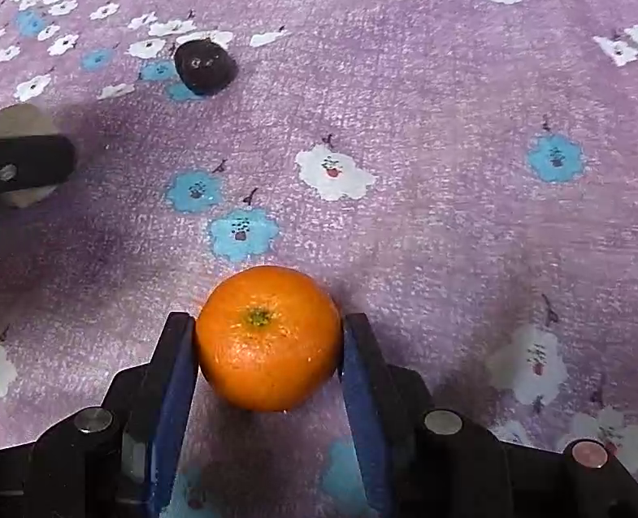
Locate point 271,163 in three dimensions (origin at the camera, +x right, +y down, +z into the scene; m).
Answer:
(-0.017, -0.034, 0.176)

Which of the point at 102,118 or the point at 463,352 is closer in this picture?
the point at 463,352

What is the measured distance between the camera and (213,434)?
0.13m

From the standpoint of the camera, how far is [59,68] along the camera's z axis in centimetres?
23.5

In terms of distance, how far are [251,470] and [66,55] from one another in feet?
0.80

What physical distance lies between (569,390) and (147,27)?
0.856ft

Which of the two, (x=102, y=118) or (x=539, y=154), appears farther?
(x=102, y=118)

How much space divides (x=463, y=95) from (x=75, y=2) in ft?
0.88

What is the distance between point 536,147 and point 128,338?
155 millimetres

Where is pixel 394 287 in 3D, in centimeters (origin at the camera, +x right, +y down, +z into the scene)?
(2.2, 0.8, 14.7)

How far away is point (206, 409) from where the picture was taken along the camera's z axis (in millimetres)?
131

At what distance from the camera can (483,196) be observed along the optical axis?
0.16m

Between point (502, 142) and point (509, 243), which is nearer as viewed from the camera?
point (509, 243)

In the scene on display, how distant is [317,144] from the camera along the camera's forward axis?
0.18 metres

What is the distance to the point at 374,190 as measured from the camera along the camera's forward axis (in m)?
0.17

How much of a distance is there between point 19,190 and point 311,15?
16.4 cm

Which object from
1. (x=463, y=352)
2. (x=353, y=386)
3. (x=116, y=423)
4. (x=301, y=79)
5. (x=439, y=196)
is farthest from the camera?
(x=301, y=79)

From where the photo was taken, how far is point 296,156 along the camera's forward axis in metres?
0.18

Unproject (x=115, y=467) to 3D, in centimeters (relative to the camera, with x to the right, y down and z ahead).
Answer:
(-3.2, 3.5, 7.1)

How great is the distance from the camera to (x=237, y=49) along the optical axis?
21.8 centimetres

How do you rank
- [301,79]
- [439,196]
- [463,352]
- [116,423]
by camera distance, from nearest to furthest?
[116,423]
[463,352]
[439,196]
[301,79]

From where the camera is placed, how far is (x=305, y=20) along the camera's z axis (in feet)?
0.74

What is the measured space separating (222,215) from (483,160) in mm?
94
